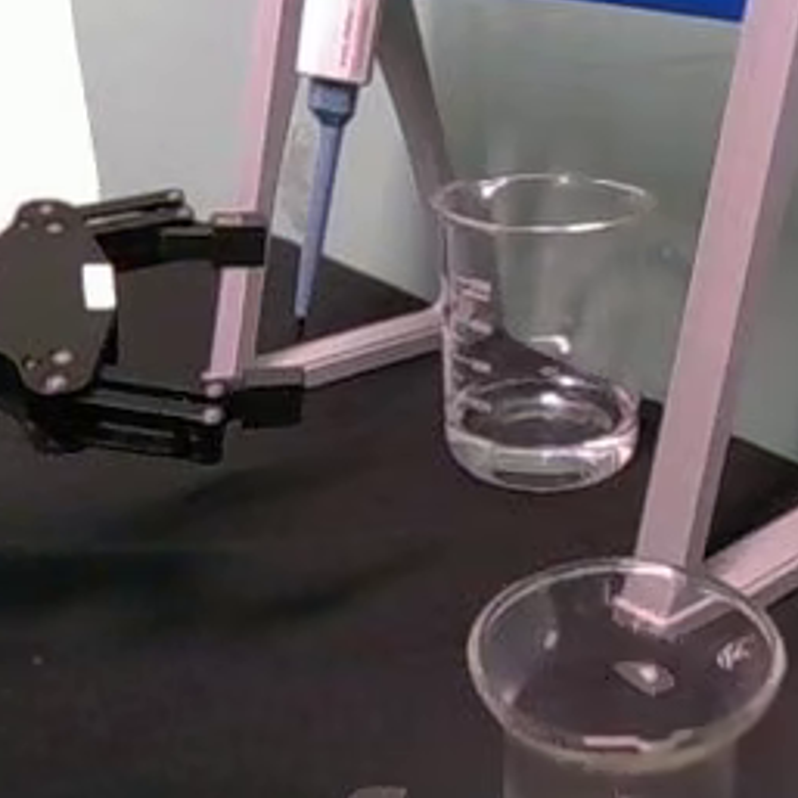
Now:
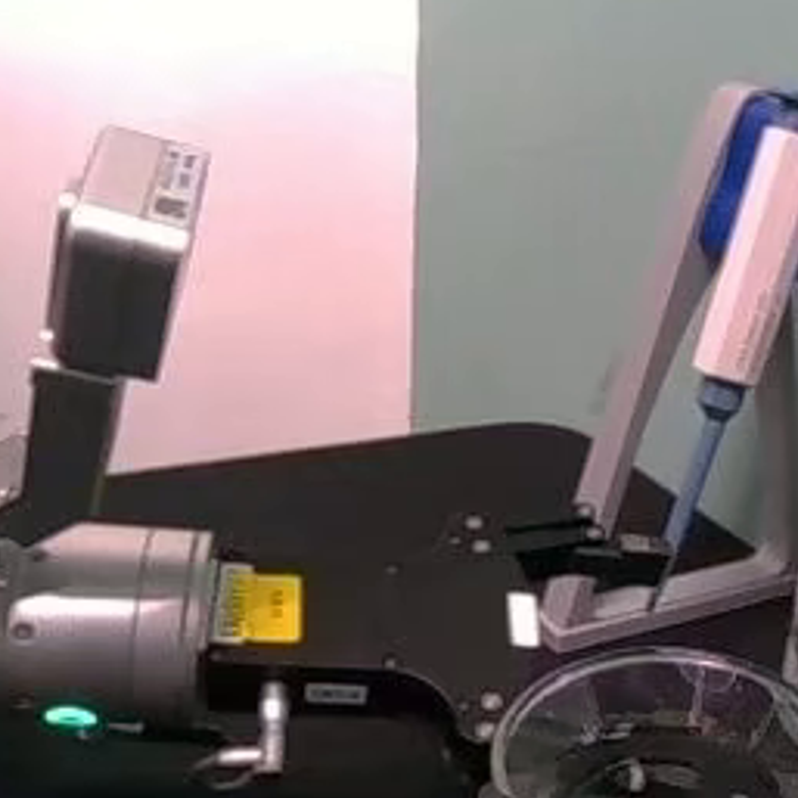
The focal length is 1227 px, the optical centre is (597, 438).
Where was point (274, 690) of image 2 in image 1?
out of view
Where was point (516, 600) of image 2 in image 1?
[92, 270]
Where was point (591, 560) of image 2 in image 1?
[184, 240]
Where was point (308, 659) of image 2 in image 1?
out of view
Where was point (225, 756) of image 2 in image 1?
out of view
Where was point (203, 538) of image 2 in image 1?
out of view
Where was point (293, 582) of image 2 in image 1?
out of view
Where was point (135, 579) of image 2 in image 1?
out of view
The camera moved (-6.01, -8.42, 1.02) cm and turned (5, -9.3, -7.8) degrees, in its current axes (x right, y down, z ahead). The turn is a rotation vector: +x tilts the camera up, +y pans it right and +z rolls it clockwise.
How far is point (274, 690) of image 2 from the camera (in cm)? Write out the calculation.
In image 1: out of view, so can't triangulate
Depth: about 34.7 cm
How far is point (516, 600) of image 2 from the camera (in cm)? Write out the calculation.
In image 1: (92, 270)
Lens distortion: small
Corrected for the turn = (92, 270) rotated by (-5, 9.3, 7.8) degrees = (334, 334)
Disparity in y = 334 - 600 = -266 px
Pixels from centre = 334 - 438 = -104 px
Depth = (focal length * move down - pixels from centre * move ahead) / disparity = (1227 * (-8.42) - (-104) * 1.02) / (-266) = (-10331.34 - (-106.08)) / (-266) = -10225.26 / (-266) = 38.4 cm
